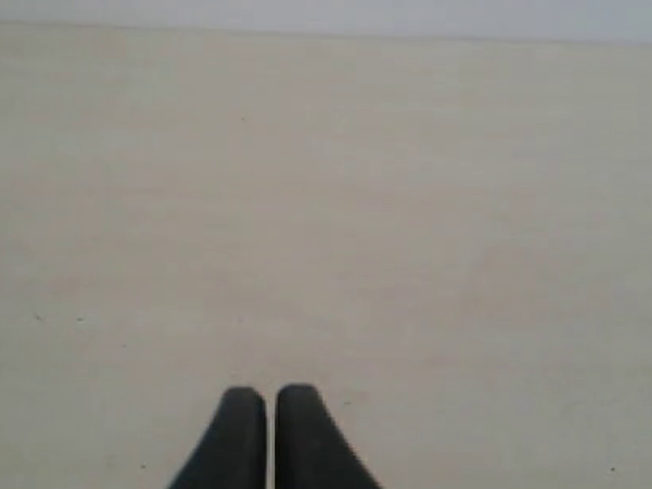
does the surface at (107, 133) exceed 300 mm in distance from the camera
Options: Yes | No
Yes

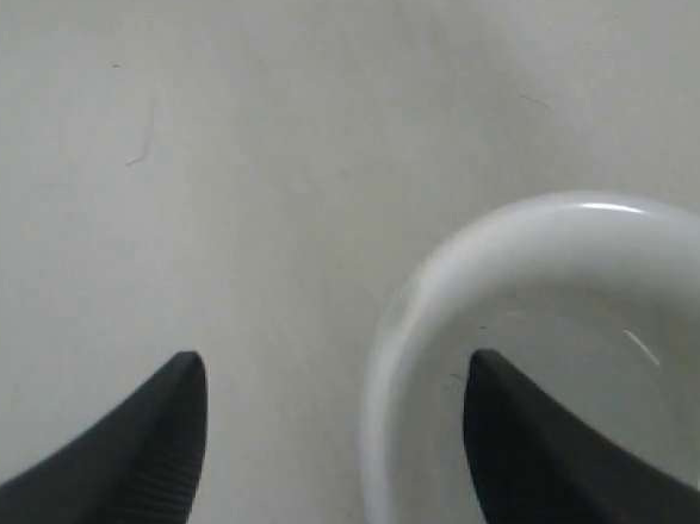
does the surface at (477, 467) exceed 90 mm in distance from the camera
Options: No | Yes
Yes

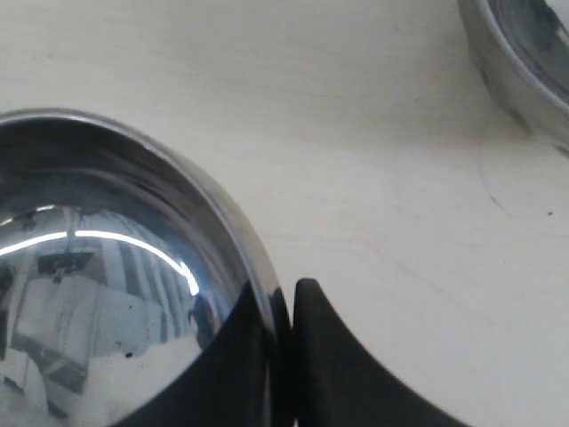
does the surface at (437, 170) exceed 400 mm in distance from the camera
Options: No | Yes
No

